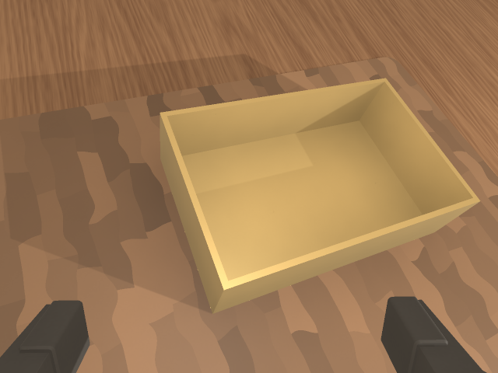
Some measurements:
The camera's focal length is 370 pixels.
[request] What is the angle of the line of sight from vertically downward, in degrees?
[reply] about 34 degrees
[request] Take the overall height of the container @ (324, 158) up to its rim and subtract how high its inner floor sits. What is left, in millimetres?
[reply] about 36 mm
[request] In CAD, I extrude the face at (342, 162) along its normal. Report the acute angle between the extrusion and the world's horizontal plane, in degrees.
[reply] about 90 degrees
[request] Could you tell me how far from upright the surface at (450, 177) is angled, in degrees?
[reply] about 1 degree
